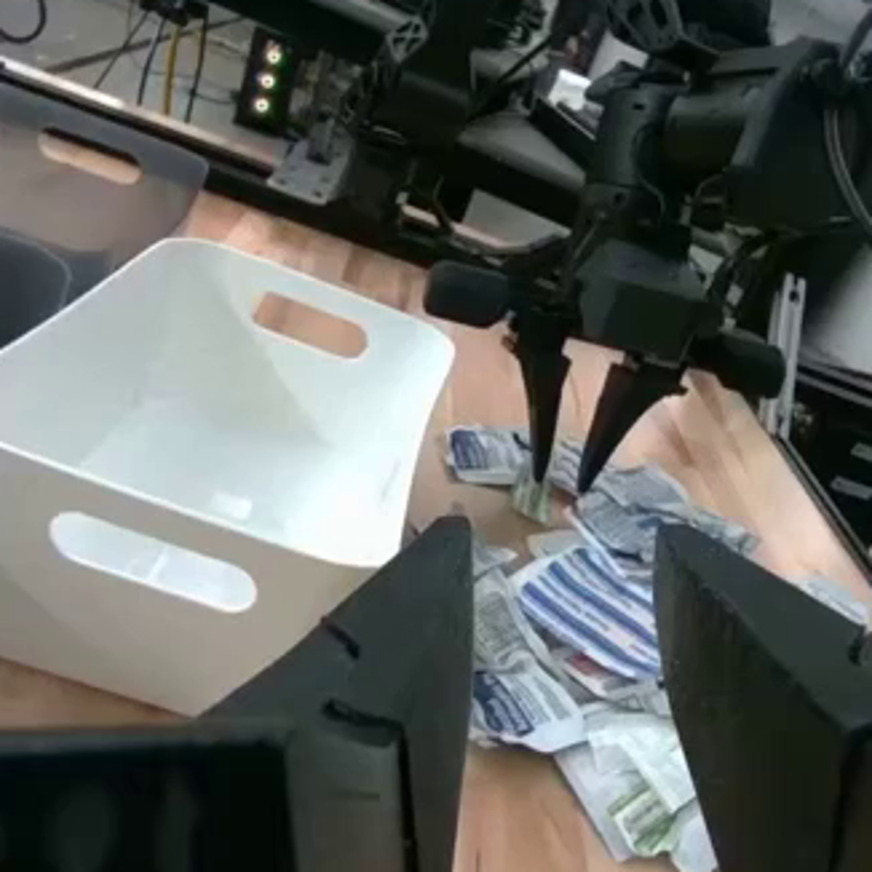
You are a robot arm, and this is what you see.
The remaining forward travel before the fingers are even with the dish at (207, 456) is 270 mm.
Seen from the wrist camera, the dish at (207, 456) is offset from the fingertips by 143 mm left.
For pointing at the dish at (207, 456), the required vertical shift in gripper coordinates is down.
